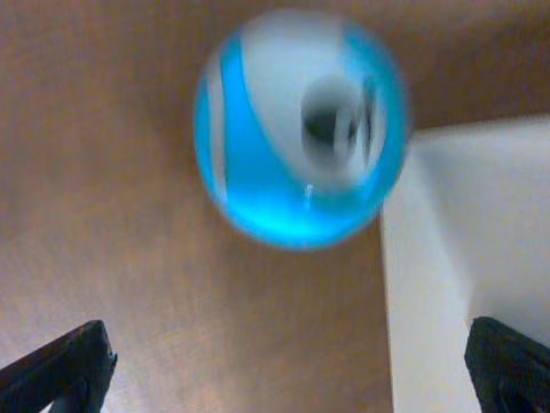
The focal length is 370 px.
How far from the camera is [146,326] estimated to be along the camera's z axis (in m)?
0.14

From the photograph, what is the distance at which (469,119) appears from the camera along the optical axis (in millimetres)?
150

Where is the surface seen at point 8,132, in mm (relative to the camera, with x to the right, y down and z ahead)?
(-87, -24, 125)

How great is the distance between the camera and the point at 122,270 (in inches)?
5.44

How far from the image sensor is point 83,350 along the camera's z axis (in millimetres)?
85

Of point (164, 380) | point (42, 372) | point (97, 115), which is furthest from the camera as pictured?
point (164, 380)

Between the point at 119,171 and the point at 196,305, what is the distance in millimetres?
57

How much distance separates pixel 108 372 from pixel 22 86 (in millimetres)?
94

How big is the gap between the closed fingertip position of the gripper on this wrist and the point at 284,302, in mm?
56

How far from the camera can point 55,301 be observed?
13.6 centimetres

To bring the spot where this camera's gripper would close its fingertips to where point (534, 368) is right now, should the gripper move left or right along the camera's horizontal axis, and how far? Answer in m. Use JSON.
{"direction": "right", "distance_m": 0.046}

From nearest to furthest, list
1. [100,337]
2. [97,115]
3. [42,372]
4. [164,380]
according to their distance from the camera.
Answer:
1. [42,372]
2. [100,337]
3. [97,115]
4. [164,380]

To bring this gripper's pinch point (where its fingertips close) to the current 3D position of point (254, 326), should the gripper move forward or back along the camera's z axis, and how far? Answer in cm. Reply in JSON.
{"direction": "forward", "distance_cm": 5.6}

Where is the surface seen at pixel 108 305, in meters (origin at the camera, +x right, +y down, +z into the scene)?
(-0.061, 0.037, 0.140)

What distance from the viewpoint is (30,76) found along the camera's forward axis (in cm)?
12.3

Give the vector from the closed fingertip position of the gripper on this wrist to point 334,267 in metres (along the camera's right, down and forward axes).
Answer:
(0.020, -0.009, 0.057)

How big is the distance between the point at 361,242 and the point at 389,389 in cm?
7.3

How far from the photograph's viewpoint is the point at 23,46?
4.77 inches

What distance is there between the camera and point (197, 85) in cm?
13.1

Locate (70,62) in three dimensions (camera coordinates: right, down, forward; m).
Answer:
(-0.067, -0.047, 0.124)

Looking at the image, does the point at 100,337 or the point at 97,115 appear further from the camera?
the point at 97,115

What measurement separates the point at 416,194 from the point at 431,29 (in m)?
0.06

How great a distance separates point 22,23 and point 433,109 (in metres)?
0.15

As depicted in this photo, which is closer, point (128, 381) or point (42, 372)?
point (42, 372)

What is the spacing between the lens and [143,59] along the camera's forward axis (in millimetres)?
127

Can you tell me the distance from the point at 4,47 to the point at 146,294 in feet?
0.30

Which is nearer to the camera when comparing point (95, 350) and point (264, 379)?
point (95, 350)
